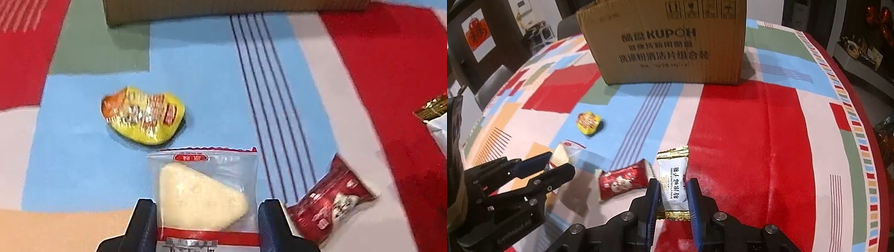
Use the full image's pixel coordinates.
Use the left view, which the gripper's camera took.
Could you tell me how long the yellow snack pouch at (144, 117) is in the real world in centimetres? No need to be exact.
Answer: It measures roughly 5 centimetres.
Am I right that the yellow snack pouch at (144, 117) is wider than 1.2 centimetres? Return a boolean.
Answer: True
